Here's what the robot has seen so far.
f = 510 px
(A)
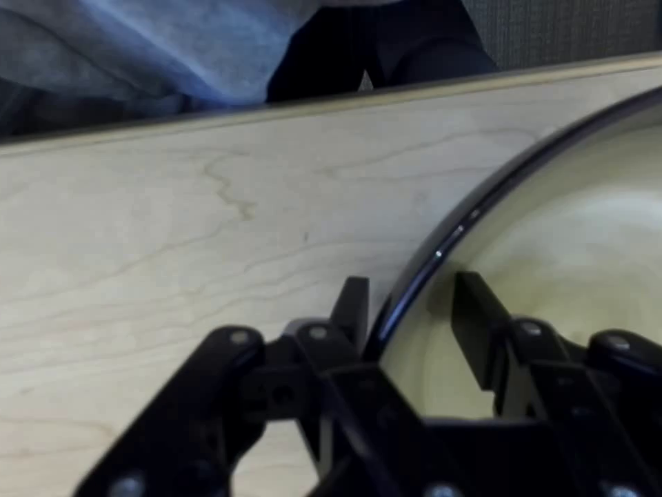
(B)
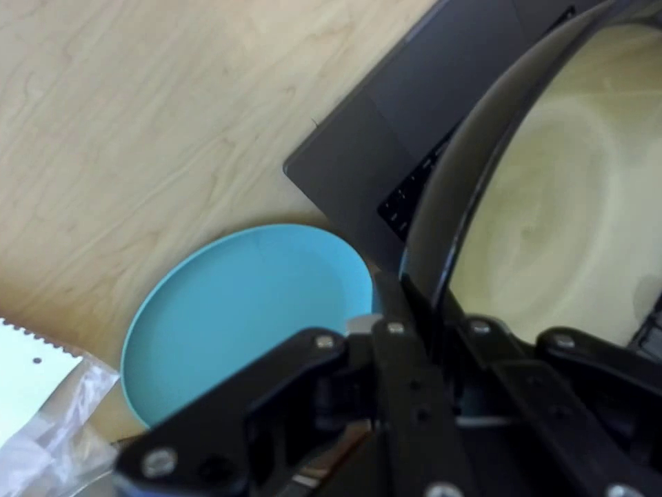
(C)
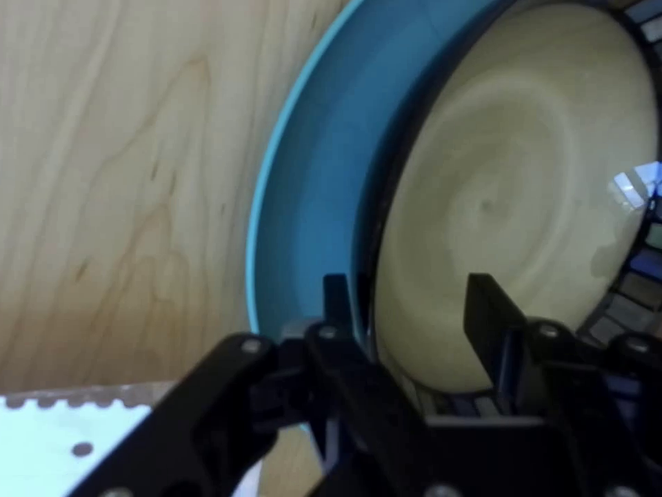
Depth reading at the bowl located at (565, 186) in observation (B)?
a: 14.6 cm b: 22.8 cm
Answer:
b: 22.8 cm
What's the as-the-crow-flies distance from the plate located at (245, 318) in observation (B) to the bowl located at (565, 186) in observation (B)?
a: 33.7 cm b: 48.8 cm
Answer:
a: 33.7 cm
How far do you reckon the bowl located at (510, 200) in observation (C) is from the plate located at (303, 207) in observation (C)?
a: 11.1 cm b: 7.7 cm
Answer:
a: 11.1 cm
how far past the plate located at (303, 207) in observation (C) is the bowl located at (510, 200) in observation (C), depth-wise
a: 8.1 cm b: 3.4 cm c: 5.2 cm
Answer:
c: 5.2 cm
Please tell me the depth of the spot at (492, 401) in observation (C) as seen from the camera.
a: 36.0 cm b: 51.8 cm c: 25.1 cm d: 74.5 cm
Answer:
c: 25.1 cm
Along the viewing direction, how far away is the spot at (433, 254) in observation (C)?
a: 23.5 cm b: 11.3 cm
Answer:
a: 23.5 cm
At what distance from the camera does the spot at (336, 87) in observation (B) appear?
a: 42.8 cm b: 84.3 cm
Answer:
a: 42.8 cm
